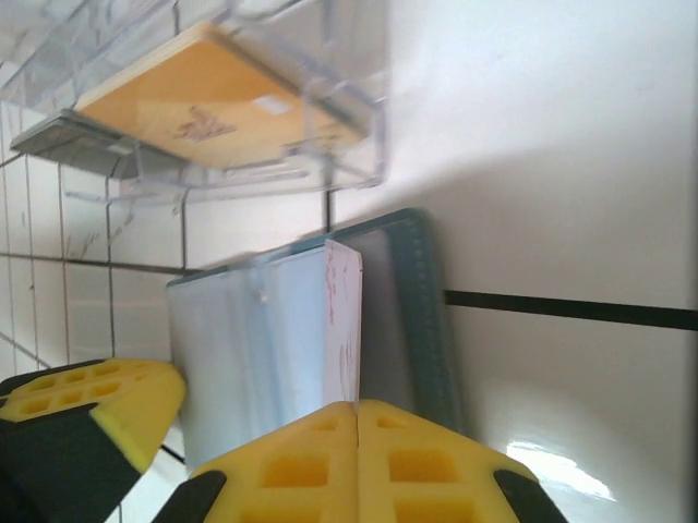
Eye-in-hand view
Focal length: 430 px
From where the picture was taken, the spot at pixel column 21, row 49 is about 394 millimetres away.
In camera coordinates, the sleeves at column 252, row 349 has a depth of 160 millimetres.
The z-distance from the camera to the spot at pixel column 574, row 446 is 97 millimetres.
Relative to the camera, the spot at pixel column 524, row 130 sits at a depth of 101 millimetres.
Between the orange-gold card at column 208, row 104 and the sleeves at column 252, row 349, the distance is 86 millimetres.
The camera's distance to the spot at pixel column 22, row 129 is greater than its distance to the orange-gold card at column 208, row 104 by 283 millimetres.
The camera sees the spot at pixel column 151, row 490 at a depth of 255 millimetres.
